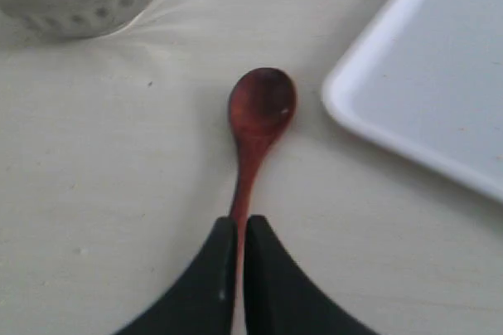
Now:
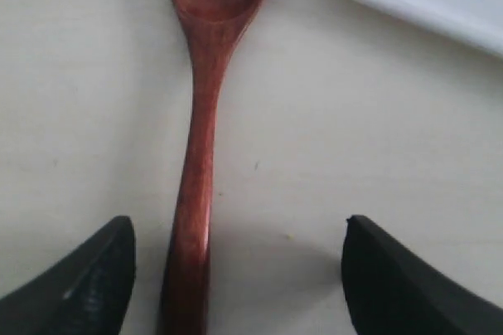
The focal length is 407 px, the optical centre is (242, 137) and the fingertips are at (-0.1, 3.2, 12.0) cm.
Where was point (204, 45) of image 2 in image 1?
[247, 150]
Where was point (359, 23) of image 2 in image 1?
[353, 148]
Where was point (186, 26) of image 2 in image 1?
[237, 138]
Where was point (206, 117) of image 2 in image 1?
[245, 194]
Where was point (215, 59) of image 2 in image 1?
[254, 159]
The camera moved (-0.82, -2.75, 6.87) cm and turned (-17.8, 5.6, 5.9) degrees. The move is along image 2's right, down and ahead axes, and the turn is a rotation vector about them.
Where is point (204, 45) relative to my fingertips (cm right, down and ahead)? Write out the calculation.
Same point in image 1: (247, 150)
Lens distortion: small
With the camera's turn undone = (247, 150) rotated by (17.8, -5.6, -5.9) degrees = (201, 22)
Shift in y = 22 − 45 = -23 px
Pixels from centre = 22 − 137 = -115 px
Depth = (focal length × move down − pixels from centre × move ahead) ÷ shift = (407 × (-2.75) − (-115) × 6.87) ÷ (-23) = (-1119.25 − (-790.05)) ÷ (-23) = -329.2 ÷ (-23) = 14.3 cm
Right of the camera = (x − centre x) × depth ÷ focal length = (204 − 242) × 14.3 ÷ 407 = -1.3 cm
Down from the camera = (y − centre y) × depth ÷ focal length = (45 − 137) × 14.3 ÷ 407 = -3.2 cm
From the fingertips = (right, down, depth) − fingertips = (-1.3, -3.2, 14.3) − (-0.1, 3.2, 12.0) = (-1.2, -6.4, 2.3) cm
Between the fingers? no
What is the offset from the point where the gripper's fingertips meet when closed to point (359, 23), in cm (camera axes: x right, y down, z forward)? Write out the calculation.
Same point in image 1: (353, 148)
Lens distortion: small
With the camera's turn undone = (353, 148) rotated by (17.8, -5.6, -5.9) degrees = (309, 10)
Shift in x = 309 − 359 = -50 px
Pixels from centre = 309 − 242 = 67 px
Depth = (focal length × move right − pixels from centre × move ahead) ÷ shift = (407 × (-0.82) − 67 × 6.87) ÷ (-50) = (-333.74 − 460.29) ÷ (-50) = -794.03 ÷ (-50) = 15.9 cm
Right of the camera = (x − centre x) × depth ÷ focal length = (359 − 242) × 15.9 ÷ 407 = 4.6 cm
Down from the camera = (y − centre y) × depth ÷ focal length = (23 − 137) × 15.9 ÷ 407 = -4.5 cm
From the fingertips = (right, down, depth) − fingertips = (4.6, -4.5, 15.9) − (-0.1, 3.2, 12.0) = (4.7, -7.7, 3.9) cm
Between the fingers? no
